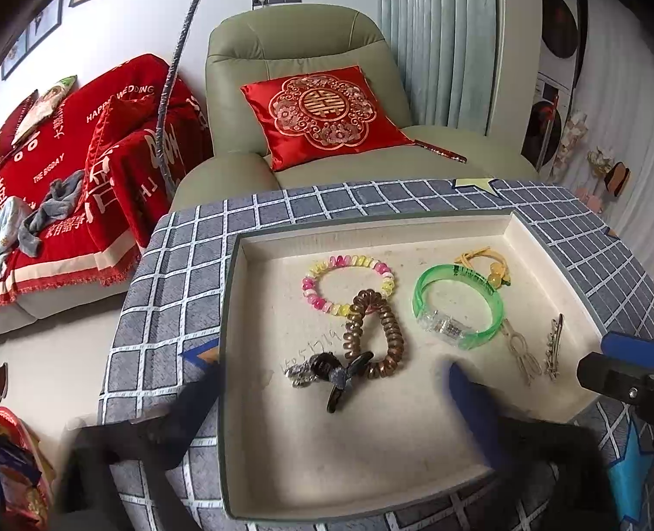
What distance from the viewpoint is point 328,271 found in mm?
225

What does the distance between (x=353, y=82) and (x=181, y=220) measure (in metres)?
0.73

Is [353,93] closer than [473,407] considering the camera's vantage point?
No

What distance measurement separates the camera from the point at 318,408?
0.14 m

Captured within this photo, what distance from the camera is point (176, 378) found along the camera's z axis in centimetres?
16.3

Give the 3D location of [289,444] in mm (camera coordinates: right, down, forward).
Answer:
(-23, 103, 129)

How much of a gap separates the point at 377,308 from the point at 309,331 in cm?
5.1

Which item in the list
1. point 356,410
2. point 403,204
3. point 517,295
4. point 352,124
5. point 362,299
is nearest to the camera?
point 356,410

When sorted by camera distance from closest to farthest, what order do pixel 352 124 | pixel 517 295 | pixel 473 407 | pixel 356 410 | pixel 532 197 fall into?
1. pixel 473 407
2. pixel 356 410
3. pixel 517 295
4. pixel 532 197
5. pixel 352 124

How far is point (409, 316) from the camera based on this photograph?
0.19 metres

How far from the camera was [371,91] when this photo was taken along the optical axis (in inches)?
30.11

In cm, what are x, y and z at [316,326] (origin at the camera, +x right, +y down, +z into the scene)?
(-0.7, 4.4, 18.8)

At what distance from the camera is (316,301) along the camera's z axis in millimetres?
198

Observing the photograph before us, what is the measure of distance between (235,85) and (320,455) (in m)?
0.99

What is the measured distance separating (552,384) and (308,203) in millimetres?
313

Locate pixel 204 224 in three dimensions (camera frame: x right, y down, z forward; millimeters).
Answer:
(-149, -52, 299)

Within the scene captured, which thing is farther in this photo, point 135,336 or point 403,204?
point 403,204

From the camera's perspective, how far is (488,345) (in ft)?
0.54

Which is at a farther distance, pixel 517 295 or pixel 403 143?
pixel 403 143

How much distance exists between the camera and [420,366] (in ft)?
0.53

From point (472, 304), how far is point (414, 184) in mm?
212

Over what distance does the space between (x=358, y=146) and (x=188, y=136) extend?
755mm

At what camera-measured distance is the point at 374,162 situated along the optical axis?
0.62m
